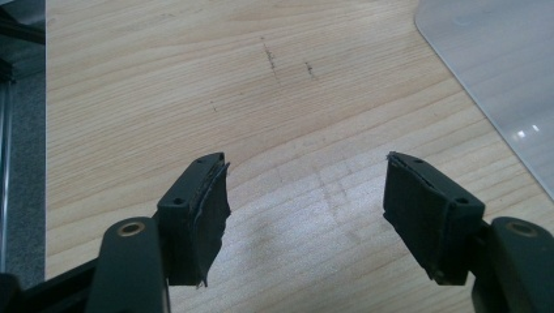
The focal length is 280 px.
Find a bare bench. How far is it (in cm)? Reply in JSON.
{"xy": [196, 78], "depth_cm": 18.1}
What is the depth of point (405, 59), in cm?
17.1
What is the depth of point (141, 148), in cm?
16.4
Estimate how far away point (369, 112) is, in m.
0.158
